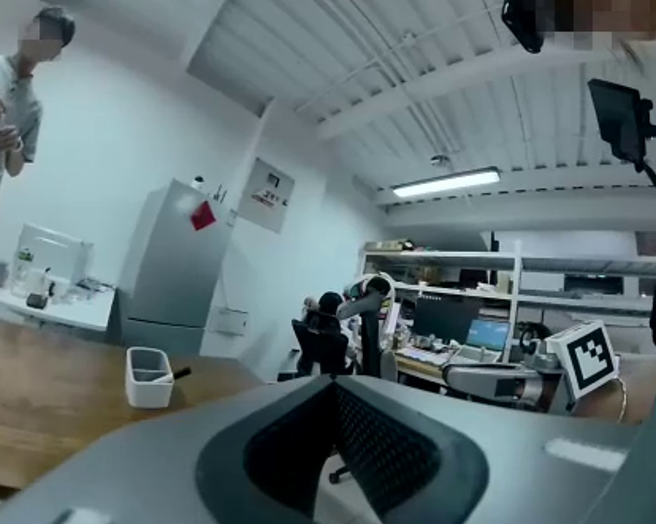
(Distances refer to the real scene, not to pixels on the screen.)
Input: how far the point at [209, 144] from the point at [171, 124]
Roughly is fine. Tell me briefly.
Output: ~0.4 m
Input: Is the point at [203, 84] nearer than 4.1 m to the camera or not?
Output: Yes
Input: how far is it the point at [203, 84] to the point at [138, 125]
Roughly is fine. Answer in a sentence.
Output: I get 0.8 m.
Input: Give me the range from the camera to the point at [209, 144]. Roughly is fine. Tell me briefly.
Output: Depth: 1.9 m.
